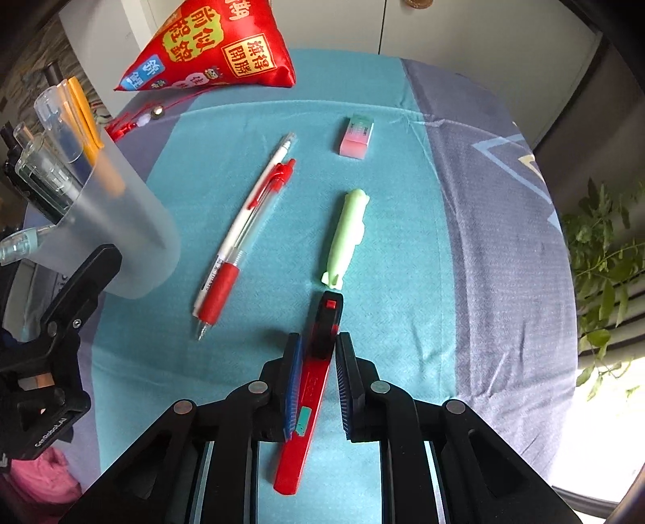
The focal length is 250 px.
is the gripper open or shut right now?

slightly open

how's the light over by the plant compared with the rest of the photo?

it's much brighter there, and the area just below the plant is washed out to white.

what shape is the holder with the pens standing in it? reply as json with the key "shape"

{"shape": "cylindrical"}

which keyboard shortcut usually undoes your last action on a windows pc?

ctrl + z

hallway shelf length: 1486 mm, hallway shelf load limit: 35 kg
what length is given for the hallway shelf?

the hallway shelf is listed as 1486 mm long.

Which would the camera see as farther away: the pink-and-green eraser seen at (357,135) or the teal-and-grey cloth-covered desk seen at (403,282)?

pink-and-green eraser

